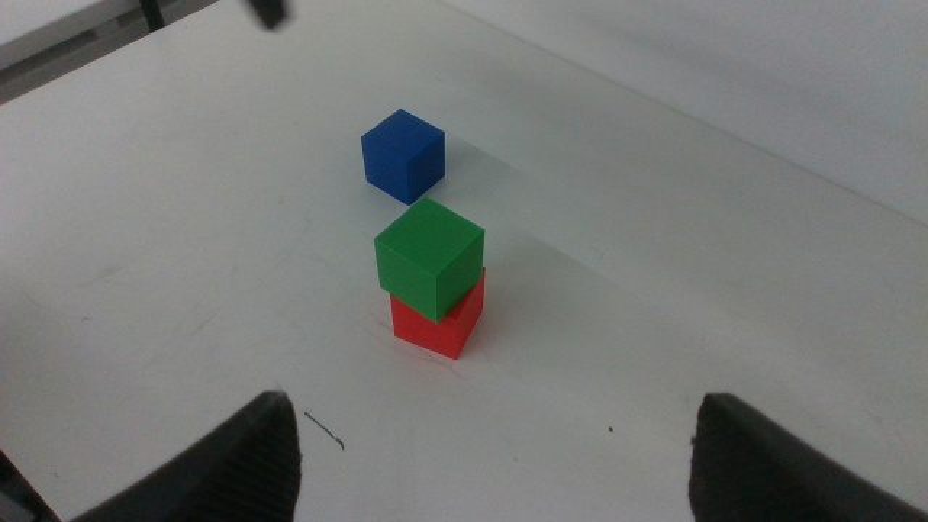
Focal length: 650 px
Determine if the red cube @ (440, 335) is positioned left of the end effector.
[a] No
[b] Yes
[b] Yes
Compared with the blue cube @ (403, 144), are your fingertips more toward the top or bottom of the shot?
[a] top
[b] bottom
[b] bottom
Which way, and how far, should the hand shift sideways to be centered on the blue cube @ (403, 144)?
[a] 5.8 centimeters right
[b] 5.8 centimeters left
[b] 5.8 centimeters left
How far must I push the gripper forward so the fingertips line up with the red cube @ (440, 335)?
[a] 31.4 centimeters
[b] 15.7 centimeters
[a] 31.4 centimeters
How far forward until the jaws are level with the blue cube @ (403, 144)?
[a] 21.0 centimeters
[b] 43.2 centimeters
[b] 43.2 centimeters
